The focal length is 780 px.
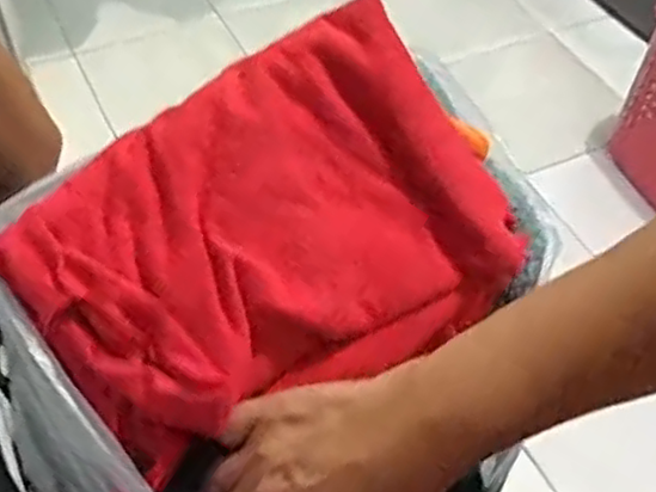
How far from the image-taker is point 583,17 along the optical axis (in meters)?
2.271

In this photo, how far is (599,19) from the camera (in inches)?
89.27

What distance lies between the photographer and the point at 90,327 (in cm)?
35.2

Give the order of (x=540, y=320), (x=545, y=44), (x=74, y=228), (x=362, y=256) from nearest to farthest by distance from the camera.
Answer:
(x=540, y=320) → (x=74, y=228) → (x=362, y=256) → (x=545, y=44)

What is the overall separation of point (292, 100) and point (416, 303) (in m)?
0.123

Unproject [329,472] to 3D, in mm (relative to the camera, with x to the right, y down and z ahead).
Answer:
(0, 97, 336)

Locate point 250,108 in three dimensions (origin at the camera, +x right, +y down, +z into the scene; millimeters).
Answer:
(-39, -70, 394)

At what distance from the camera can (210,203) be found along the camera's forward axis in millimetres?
379

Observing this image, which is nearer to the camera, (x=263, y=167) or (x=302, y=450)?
(x=302, y=450)

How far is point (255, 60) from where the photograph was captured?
0.401m

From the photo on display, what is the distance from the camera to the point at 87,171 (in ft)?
1.214

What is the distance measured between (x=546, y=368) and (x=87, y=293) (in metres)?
0.203

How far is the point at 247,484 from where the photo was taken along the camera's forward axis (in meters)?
0.355

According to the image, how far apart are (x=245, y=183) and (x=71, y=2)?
2128 millimetres

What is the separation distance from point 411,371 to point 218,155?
0.463 ft

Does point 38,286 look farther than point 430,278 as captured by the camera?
No

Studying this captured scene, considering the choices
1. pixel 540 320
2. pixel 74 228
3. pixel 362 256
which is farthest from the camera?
pixel 362 256

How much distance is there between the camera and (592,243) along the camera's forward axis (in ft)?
5.929

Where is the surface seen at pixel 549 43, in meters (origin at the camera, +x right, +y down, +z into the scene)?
(0.612, -0.562, 2.216)

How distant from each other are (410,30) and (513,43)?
28.8 centimetres

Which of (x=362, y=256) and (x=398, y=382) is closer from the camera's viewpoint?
(x=398, y=382)

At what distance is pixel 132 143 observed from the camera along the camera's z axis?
377mm

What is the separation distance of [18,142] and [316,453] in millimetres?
870
